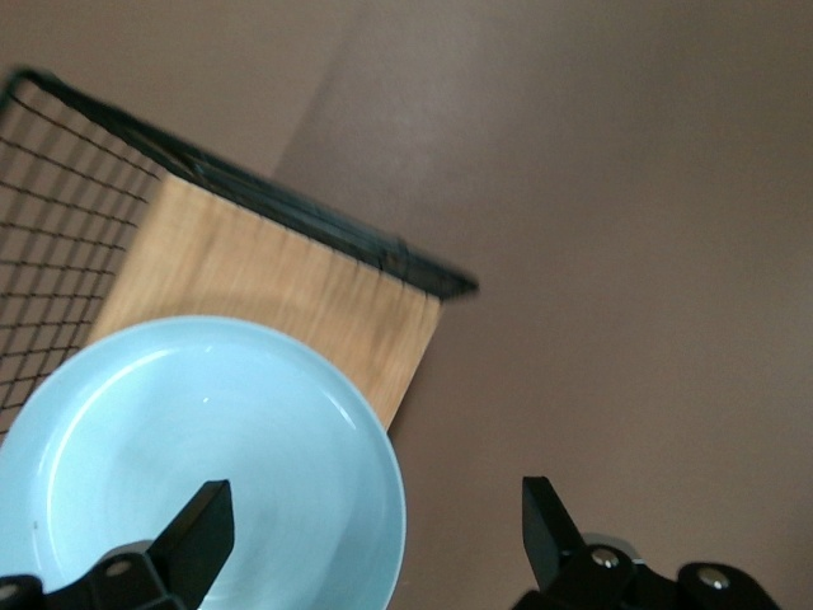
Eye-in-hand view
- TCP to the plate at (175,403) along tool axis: 6.0 centimeters
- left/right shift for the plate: left: 9.4 centimeters
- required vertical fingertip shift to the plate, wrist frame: up: 0.9 centimeters
